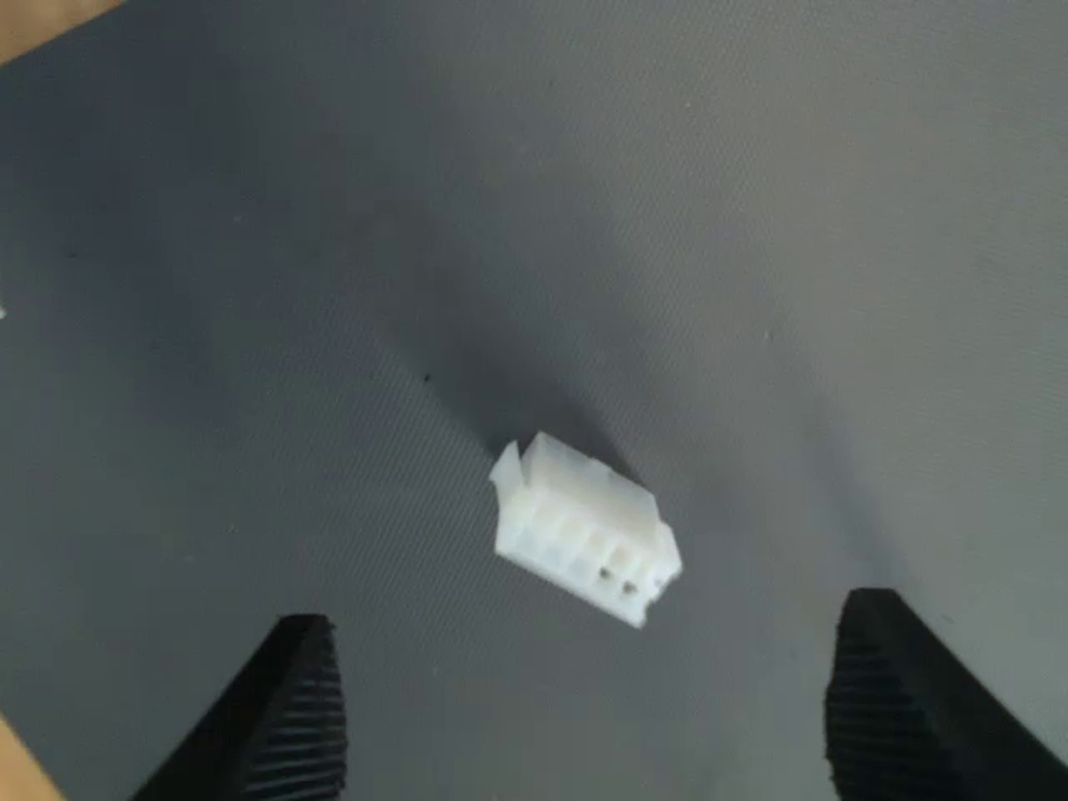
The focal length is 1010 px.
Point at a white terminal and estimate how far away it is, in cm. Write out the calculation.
Pixel: (586, 528)
Edge pixels: (489, 476), (678, 576)
Size in pixels = sqrt((678 - 489)**2 + (576 - 476)**2) = 214 px
Actual size ~ 3.2 cm
Depth = focal length * actual size / size in pixels = 1010 * 3.2 / 214 = 15.1 cm
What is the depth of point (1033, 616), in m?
0.174
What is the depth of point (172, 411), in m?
0.163
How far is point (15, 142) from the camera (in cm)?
14.9
